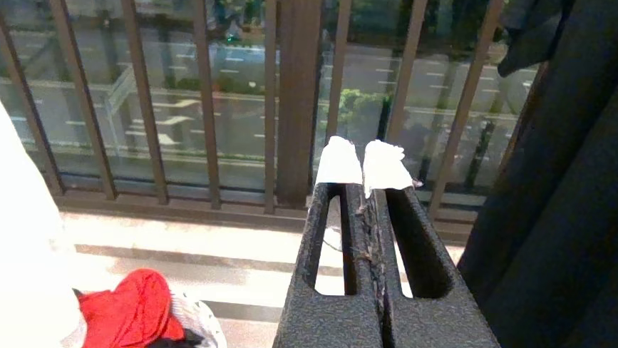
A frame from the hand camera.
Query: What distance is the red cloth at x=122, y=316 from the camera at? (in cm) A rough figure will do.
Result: I'd say 85 cm.
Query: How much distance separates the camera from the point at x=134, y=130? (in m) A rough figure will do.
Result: It's roughly 1.08 m from the lens.
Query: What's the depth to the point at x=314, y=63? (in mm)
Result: The camera is 890 mm from the point at x=314, y=63.
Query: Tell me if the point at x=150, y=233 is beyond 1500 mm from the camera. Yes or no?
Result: No
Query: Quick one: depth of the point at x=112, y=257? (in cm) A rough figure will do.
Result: The point at x=112, y=257 sits about 116 cm away.
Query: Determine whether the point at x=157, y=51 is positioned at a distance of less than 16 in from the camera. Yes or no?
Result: No
